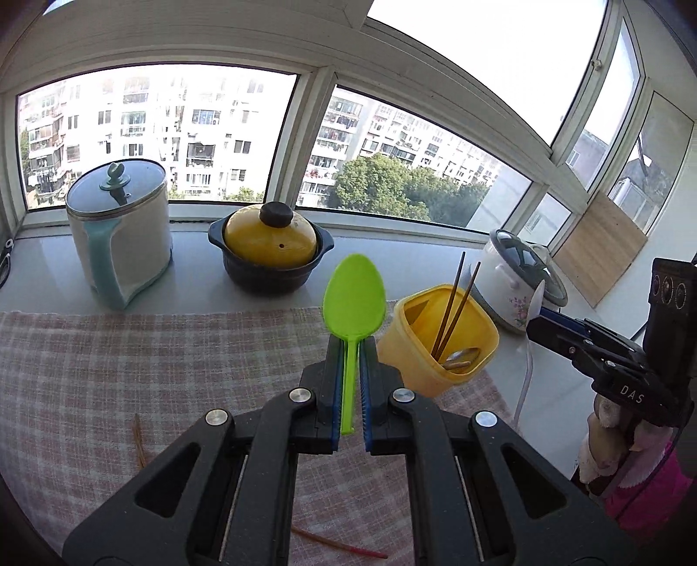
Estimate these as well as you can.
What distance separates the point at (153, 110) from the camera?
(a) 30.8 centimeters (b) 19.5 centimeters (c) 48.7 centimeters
a
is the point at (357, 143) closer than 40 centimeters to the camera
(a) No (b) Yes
a
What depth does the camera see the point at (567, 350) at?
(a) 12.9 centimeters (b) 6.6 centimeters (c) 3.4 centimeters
a
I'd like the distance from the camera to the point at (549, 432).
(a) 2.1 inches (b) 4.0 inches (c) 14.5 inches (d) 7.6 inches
c
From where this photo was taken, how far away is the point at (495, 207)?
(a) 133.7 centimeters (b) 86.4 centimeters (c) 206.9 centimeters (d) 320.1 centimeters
b
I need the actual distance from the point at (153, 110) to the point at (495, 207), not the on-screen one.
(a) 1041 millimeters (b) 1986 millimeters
a
